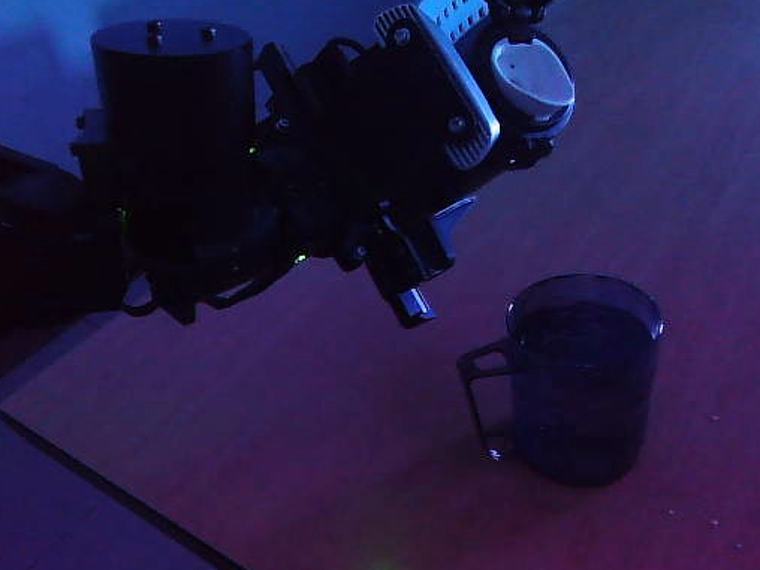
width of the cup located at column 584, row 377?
10.0 centimeters
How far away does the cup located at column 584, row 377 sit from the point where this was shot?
33.9 centimeters
